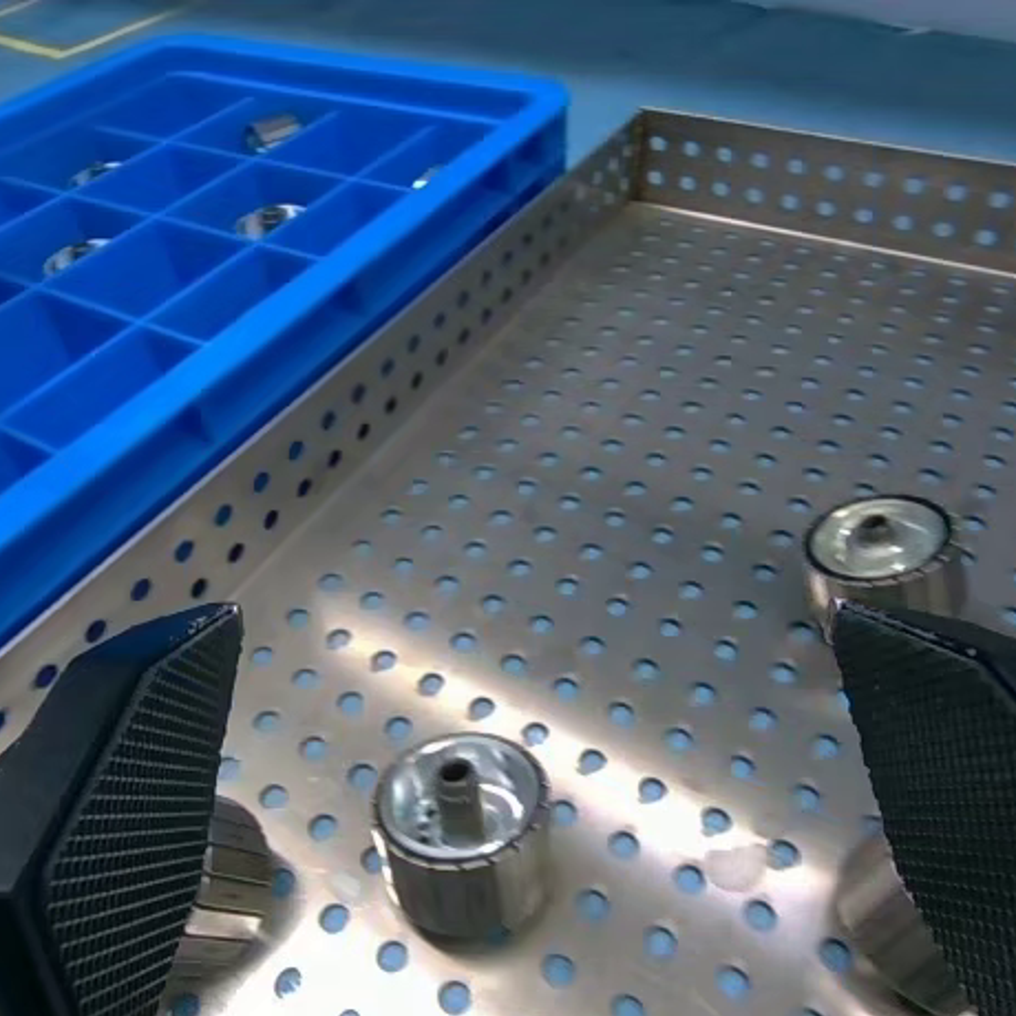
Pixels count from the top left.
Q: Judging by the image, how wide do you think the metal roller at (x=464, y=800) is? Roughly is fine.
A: 0.04m
